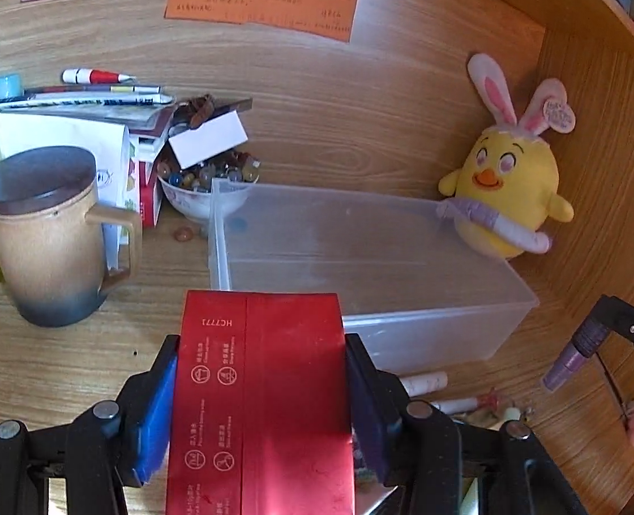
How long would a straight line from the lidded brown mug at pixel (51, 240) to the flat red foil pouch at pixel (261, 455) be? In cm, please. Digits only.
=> 17.9
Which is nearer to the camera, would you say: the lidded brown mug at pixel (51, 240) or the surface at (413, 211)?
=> lidded brown mug at pixel (51, 240)
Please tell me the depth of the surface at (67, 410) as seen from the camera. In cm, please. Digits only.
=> 16.2
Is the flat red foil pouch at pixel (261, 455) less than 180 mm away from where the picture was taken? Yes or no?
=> Yes.
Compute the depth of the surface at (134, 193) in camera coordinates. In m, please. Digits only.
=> 0.283
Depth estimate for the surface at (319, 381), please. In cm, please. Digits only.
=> 10.5
